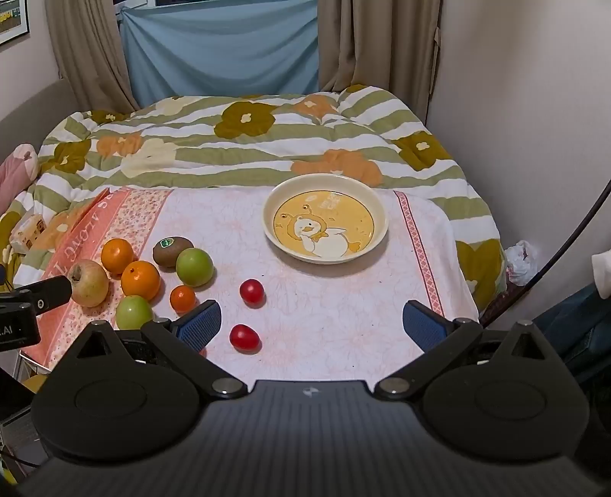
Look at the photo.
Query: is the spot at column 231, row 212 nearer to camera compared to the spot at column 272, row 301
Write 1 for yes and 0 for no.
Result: 0
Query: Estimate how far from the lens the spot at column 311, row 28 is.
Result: 1267 mm.
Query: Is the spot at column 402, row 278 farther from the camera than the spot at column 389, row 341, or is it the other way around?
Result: The spot at column 402, row 278.
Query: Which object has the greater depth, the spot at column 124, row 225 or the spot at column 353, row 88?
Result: The spot at column 353, row 88.
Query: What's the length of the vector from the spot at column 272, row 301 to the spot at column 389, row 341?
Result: 161 mm.
